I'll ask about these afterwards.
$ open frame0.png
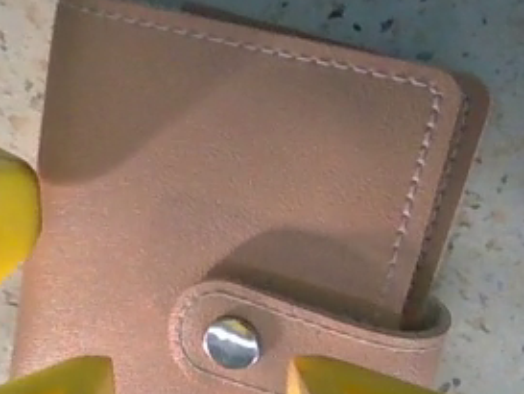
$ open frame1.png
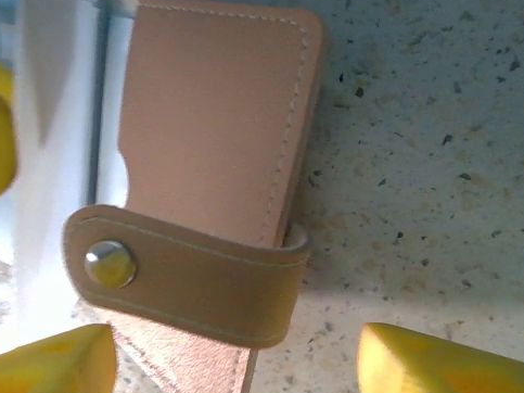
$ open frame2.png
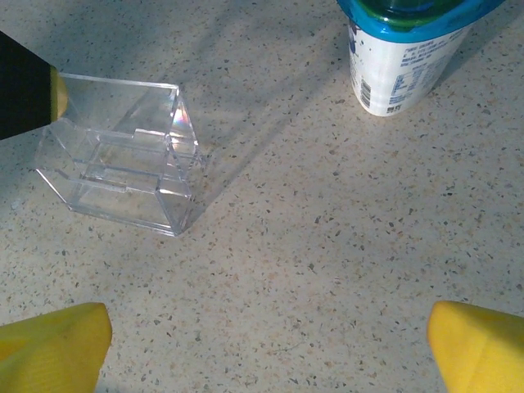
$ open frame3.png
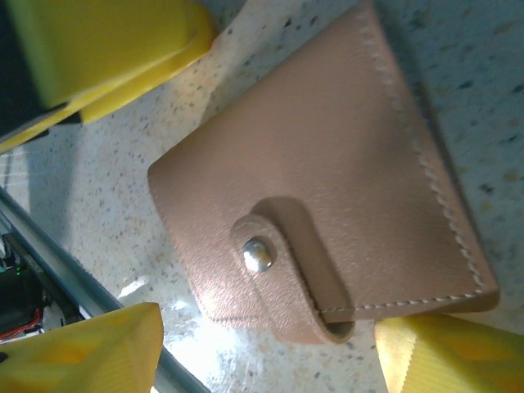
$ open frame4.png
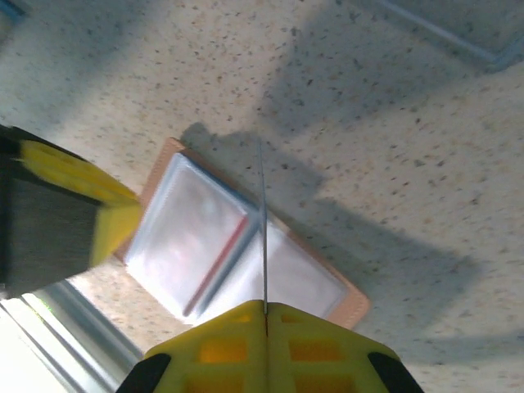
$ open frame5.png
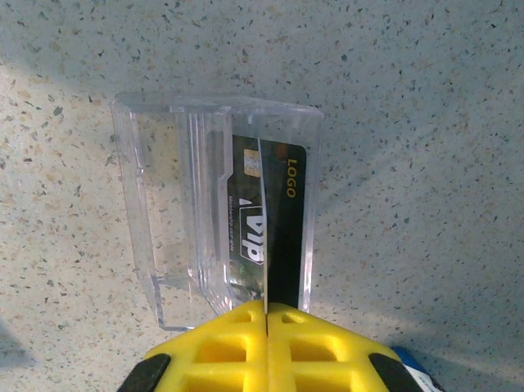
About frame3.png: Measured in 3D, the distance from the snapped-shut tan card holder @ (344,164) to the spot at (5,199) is 46.4 centimetres.
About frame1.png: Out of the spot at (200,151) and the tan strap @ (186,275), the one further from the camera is the spot at (200,151).
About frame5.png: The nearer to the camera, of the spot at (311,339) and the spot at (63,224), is the spot at (311,339).
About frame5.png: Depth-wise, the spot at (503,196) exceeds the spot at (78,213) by 4.6 centimetres.
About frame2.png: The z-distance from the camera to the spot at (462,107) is 22.7 centimetres.
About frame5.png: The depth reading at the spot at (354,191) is 19.3 centimetres.
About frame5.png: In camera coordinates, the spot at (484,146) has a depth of 19.9 centimetres.
